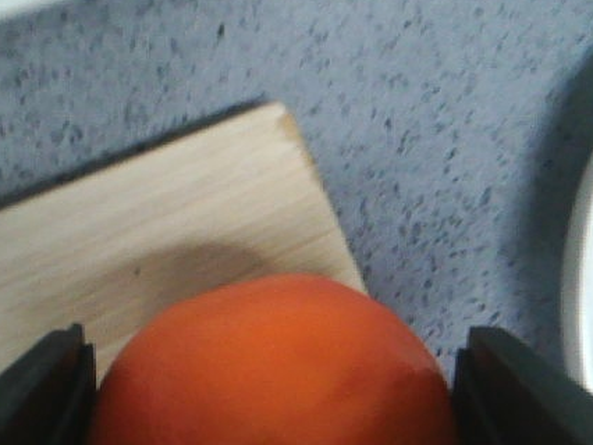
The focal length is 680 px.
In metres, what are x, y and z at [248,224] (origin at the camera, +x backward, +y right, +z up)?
(-0.163, -0.012, 0.000)

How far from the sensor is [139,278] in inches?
6.06

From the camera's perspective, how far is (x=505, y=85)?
0.689 feet

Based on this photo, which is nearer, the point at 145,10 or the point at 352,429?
the point at 352,429

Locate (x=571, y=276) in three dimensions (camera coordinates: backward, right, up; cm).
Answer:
(-19.4, 7.6, -1.5)

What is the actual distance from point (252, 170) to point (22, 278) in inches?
2.25

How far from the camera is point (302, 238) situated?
0.17 m

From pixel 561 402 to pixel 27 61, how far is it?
0.14m

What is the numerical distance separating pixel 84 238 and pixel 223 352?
62 mm

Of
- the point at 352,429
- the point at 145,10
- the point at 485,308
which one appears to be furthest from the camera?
the point at 485,308

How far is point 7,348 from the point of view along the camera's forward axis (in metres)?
0.14

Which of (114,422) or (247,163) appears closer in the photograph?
(114,422)

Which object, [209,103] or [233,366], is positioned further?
[209,103]

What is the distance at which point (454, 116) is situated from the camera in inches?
7.99

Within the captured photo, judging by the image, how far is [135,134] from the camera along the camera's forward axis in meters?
0.17

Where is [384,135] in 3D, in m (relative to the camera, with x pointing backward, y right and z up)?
(-0.195, 0.025, 0.025)

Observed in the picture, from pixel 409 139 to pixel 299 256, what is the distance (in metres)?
0.06

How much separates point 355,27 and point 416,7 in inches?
0.84

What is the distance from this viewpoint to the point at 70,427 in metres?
0.10

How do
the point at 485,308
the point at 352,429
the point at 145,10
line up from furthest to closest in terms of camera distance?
the point at 485,308 → the point at 145,10 → the point at 352,429

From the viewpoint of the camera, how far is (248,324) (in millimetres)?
108

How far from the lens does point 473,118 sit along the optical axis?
205mm

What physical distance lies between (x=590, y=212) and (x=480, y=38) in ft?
0.20
